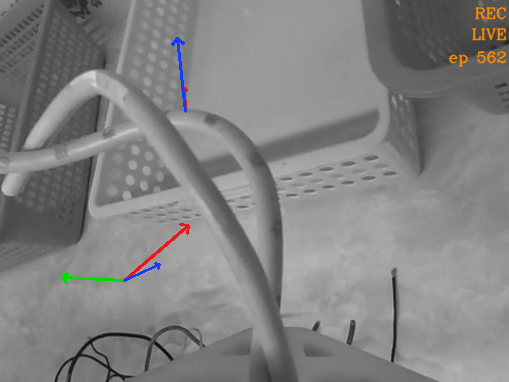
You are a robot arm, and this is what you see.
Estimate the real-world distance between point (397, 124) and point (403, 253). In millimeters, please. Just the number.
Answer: 84
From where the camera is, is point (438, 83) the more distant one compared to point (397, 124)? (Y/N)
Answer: N.
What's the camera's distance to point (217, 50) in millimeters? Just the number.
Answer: 477
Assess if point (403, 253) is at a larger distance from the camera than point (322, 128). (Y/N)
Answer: N.
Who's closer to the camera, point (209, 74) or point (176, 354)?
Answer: point (176, 354)
